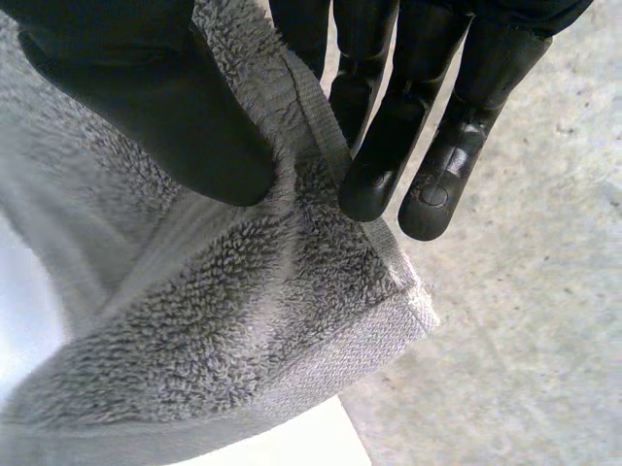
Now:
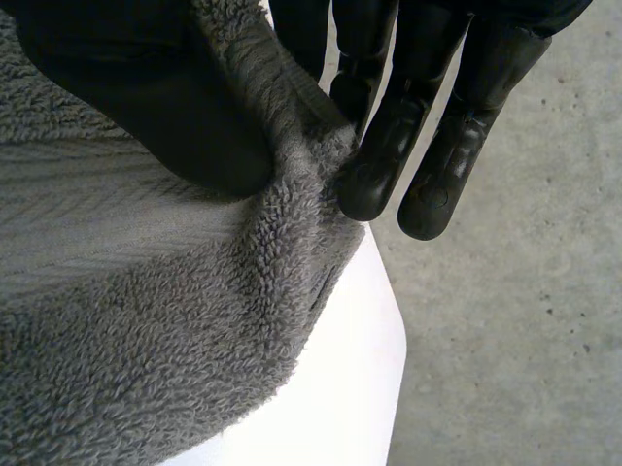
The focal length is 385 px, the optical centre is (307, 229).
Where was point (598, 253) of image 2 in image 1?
[528, 432]
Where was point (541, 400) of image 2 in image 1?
out of view
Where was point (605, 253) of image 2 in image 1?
[534, 431]
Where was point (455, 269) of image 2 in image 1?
[423, 453]
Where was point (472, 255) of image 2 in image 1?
[433, 440]
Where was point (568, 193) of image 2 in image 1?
[487, 383]
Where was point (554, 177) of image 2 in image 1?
[473, 371]
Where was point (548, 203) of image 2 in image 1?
[476, 391]
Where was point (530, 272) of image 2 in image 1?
[482, 452]
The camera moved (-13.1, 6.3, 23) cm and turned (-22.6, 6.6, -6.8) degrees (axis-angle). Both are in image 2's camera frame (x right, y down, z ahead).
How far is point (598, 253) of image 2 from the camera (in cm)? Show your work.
Same point in image 1: (528, 432)
Lens distortion: small
With the camera's turn undone = (528, 432) rotated by (22.6, -6.6, 6.8) degrees = (438, 277)
Disparity in x = 438 - 598 = -160 px
Pixels from centre = 438 - 307 = 131 px
Depth = (focal length * move right - pixels from centre * move ahead) / disparity = (385 * (-13.1) - 131 * 23) / (-160) = (-5043.5 - 3013) / (-160) = -8056.5 / (-160) = 50.4 cm
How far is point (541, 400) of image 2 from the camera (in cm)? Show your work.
Same point in image 1: out of view, so can't triangulate
Depth ≈ 58.5 cm
